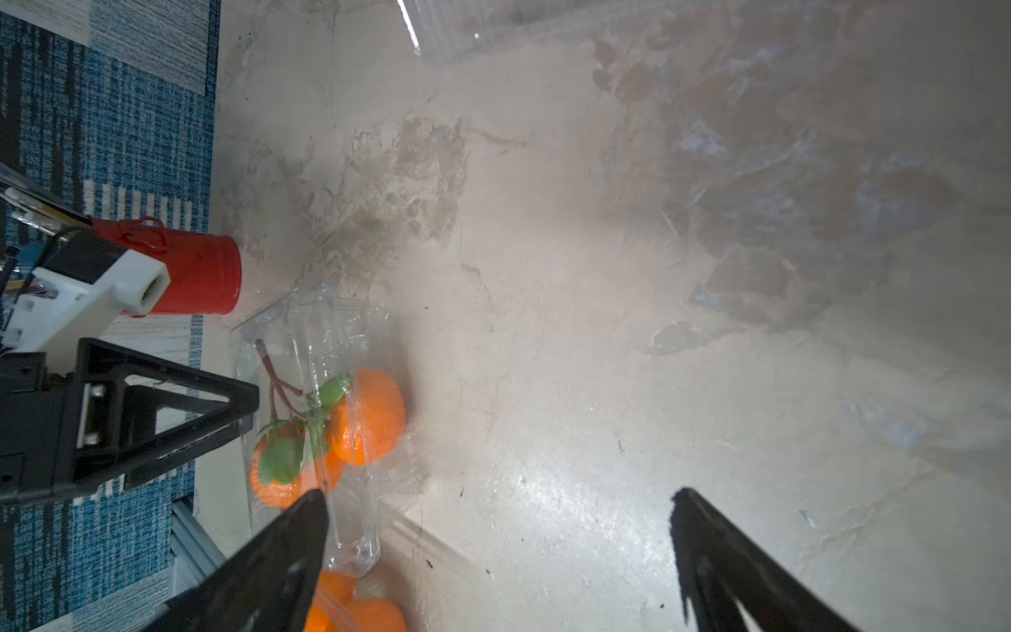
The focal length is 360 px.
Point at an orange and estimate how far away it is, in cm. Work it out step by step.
Pixel: (377, 398)
Endpoints: (341, 399), (399, 440)
Size in pixels = √((399 - 341)² + (440 - 399)²) = 71 px
Physical size ≈ 5.1 cm
Depth = focal length × physical size / size in pixels = 360 × 5.1 / 71 = 25.9 cm
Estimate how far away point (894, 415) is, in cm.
13.7
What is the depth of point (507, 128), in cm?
22.6
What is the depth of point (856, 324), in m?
0.14
